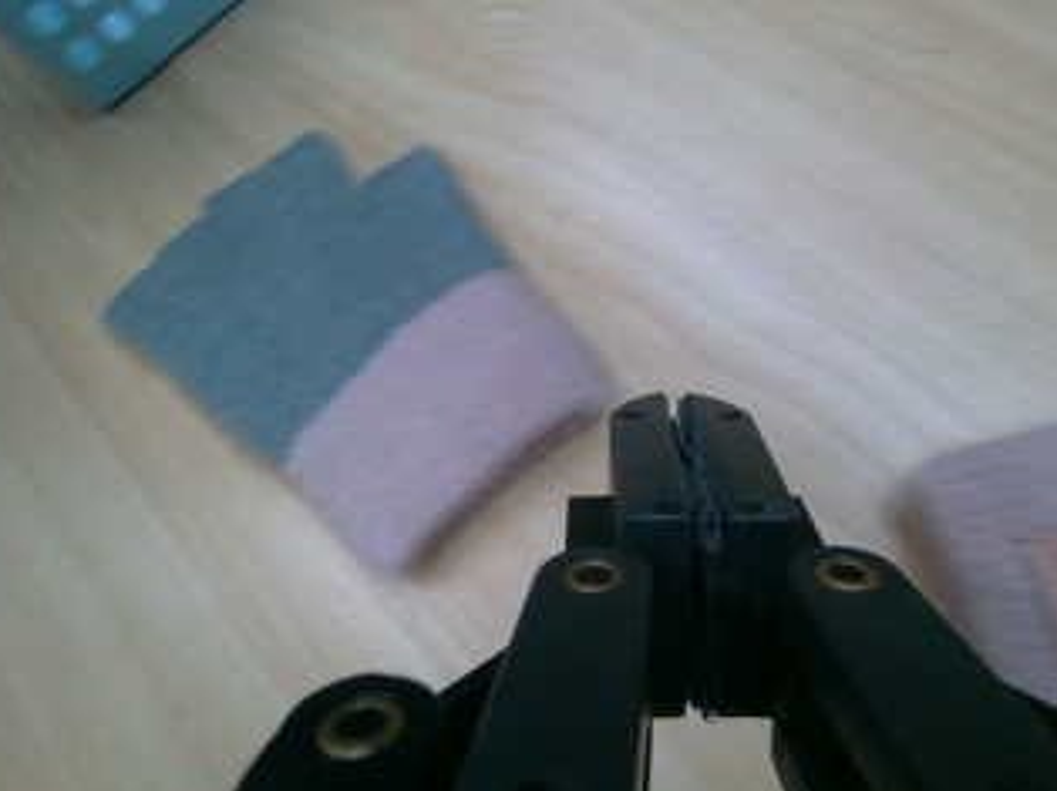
Checking the pink cuff located at (355, 382) against the light blue plastic basket located at (102, 35), the one with less depth is the pink cuff.
Judging from the image, the pink cuff located at (355, 382) is about 0.083 meters long.
The distance from the light blue plastic basket located at (102, 35) to the pink cuff located at (355, 382) is 0.174 meters.
